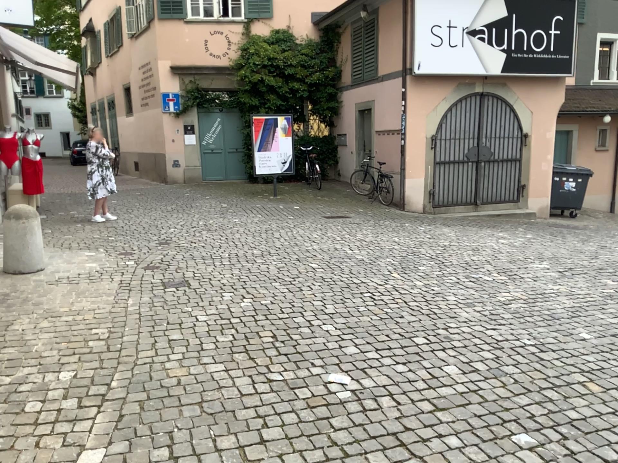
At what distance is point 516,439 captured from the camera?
8.49ft

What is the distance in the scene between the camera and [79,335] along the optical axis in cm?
365

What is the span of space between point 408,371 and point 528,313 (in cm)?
178

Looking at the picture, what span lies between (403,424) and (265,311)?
73.7 inches

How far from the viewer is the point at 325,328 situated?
3967 millimetres

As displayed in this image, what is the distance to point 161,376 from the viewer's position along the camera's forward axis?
3.09 meters

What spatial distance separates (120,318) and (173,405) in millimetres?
1451

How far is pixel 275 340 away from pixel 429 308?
5.08ft

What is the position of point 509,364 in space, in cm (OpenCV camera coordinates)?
(139, 89, 345)

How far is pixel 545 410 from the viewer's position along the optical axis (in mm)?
2875

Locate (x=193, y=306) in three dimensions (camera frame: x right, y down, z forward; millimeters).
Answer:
(-945, 637, 4367)

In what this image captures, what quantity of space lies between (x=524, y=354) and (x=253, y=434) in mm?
2108

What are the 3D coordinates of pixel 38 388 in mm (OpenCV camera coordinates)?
(-1504, 889, 2902)

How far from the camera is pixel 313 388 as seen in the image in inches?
119

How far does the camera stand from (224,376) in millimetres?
3123

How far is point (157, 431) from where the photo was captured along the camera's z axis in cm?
254

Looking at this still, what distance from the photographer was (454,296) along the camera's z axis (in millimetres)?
4863
